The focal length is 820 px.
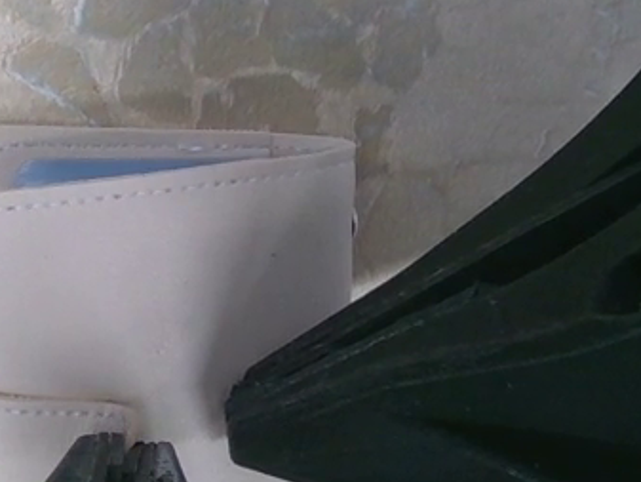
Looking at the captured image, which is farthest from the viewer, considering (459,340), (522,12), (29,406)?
(522,12)

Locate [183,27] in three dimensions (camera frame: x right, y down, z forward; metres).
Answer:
(-0.027, -0.041, 0.161)

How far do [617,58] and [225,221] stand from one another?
103 millimetres

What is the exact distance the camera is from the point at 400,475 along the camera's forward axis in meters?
0.14

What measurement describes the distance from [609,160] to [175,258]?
0.233ft

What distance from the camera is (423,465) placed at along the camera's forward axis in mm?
134

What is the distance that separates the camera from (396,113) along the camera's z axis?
0.18m

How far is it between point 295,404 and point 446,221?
0.07m

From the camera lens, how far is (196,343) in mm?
151

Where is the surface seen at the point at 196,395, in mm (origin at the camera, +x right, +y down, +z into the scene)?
(-24, 29, 154)

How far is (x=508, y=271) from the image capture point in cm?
12.1

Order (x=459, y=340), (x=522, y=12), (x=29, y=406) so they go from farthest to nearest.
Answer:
(x=522, y=12)
(x=29, y=406)
(x=459, y=340)

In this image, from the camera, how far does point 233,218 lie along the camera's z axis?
0.15m

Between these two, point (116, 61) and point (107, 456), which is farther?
point (116, 61)

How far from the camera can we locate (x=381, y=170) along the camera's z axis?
0.606 ft

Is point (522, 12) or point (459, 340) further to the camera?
point (522, 12)

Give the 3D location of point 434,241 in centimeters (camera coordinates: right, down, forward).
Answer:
(2.5, 0.0, 19.4)

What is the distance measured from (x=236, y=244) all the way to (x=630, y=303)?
0.236ft

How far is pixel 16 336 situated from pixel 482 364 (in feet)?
0.26

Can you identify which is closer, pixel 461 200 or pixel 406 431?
pixel 406 431

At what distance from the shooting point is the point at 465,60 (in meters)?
0.19

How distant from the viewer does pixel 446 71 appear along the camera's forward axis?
18.5cm

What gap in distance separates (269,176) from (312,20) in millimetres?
38
